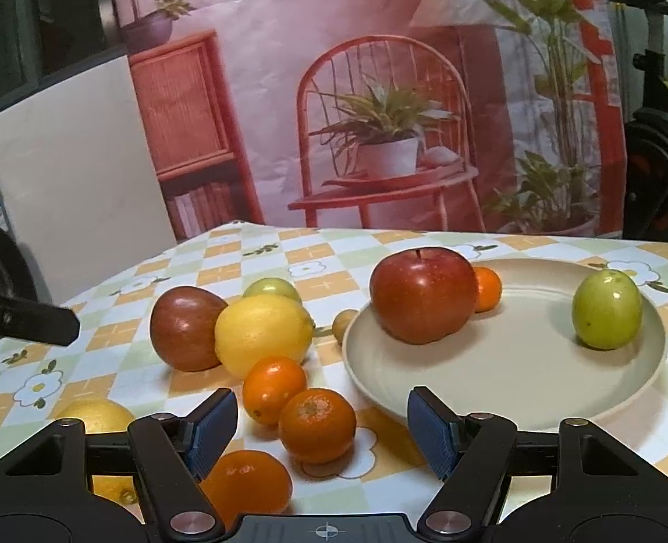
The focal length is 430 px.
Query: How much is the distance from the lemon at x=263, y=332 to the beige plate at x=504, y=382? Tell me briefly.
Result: Around 5.7 inches.
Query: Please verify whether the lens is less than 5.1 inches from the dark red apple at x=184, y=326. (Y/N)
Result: N.
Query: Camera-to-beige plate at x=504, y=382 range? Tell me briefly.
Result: Approximately 8.9 inches.
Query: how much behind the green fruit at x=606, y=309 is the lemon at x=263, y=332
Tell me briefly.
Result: It's 1.9 inches deeper.
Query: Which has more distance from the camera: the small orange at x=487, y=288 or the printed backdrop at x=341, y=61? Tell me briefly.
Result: The printed backdrop, it's more distant.
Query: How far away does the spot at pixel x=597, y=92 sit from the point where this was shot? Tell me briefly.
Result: I'd say 37.9 inches.
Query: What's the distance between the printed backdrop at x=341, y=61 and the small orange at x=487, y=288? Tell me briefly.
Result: Straight line: 30.3 inches.
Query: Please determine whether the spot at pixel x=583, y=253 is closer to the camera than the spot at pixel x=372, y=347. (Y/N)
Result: N.
